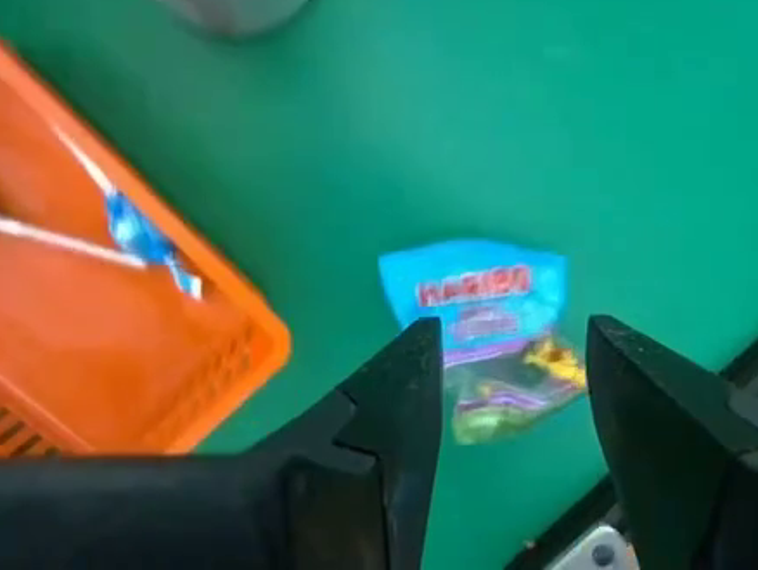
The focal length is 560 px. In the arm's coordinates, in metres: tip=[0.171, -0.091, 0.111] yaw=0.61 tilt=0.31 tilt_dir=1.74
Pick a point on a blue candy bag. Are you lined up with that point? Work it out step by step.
Blue candy bag: at (478, 293)
Spot straight below the gripper: (448, 281)
Error right in the image ~ 0.012 m
Error up in the image ~ -0.004 m
Image right, in the arm's axes = (cos(yaw), sin(yaw)) = (cos(0.61), sin(0.61)) = (0.820, 0.573)
Image up, in the arm's axes = (-sin(yaw), cos(yaw)) = (-0.573, 0.820)
Move = error right * image right + error up * image up = 0.012 * (0.820, 0.573) + (-0.004) * (-0.573, 0.820) = (0.012, 0.004) m
Goal = tip + move = (0.171, -0.091) + (0.012, 0.004) = (0.183, -0.087) m
Length of the move = sqrt(0.012**2 + 0.004**2) = 0.013 m
Lined up (within 0.02 m)? 0.013 < 0.02, so yes
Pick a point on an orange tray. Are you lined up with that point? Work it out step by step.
Orange tray: at (26, 293)
Spot straight below the gripper: (448, 281)
Error right in the image ~ -0.152 m
Error up in the image ~ -0.002 m
Image right, in the arm's axes = (cos(yaw), sin(yaw)) = (cos(0.61), sin(0.61)) = (0.820, 0.573)
Image up, in the arm's axes = (-sin(yaw), cos(yaw)) = (-0.573, 0.820)
Move = error right * image right + error up * image up = -0.152 * (0.820, 0.573) + (-0.002) * (-0.573, 0.820) = (-0.123, -0.089) m
Goal = tip + move = (0.171, -0.091) + (-0.123, -0.089) = (0.048, -0.180) m
Length of the move = sqrt((-0.123)**2 + (-0.089)**2) = 0.152 m
Lined up (within 0.02 m)? 0.152 >= 0.02, so no
